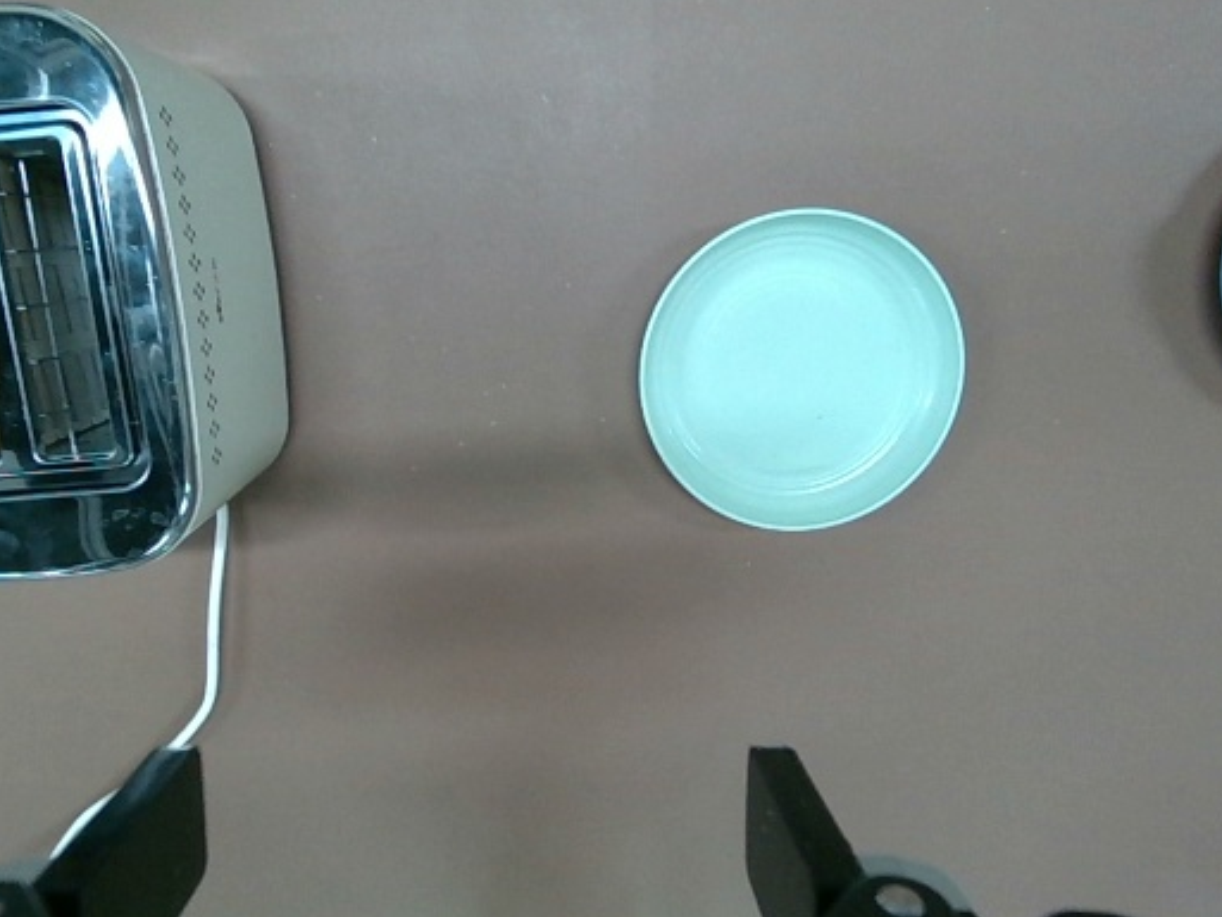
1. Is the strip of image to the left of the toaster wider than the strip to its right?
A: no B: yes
A
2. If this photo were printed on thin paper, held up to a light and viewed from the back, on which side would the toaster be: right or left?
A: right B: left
A
